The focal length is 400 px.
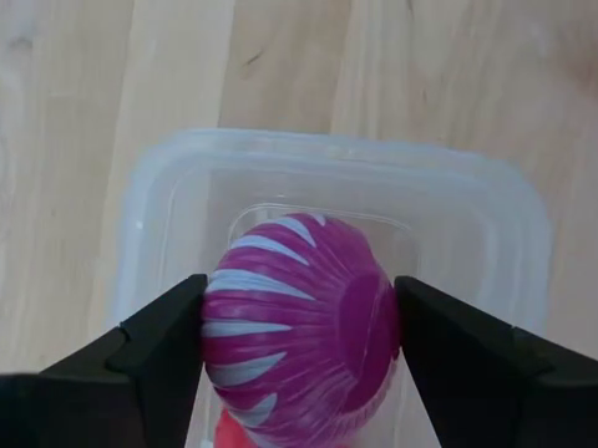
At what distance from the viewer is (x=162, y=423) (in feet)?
0.219

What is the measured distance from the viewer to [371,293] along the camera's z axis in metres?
0.092

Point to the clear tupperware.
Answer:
[492,238]

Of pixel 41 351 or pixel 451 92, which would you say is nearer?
pixel 451 92

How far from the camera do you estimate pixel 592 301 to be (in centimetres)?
15.7

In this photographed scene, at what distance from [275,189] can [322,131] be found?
3.0 centimetres

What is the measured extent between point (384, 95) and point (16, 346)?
0.203 m

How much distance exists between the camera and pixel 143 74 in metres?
0.173

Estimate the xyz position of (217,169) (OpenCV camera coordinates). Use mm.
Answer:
(-35, -23, 170)

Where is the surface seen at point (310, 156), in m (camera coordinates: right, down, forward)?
(0.004, -0.028, 0.166)

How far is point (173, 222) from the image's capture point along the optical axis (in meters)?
0.173

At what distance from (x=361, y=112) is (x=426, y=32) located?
3.9 cm

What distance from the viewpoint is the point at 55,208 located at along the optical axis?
179 millimetres

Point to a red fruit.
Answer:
(226, 429)

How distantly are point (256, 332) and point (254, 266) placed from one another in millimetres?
15

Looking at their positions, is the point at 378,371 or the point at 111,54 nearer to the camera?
the point at 378,371

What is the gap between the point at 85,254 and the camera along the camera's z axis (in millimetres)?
178

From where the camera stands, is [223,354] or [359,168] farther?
[359,168]

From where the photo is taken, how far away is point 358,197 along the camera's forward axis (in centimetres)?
16.4
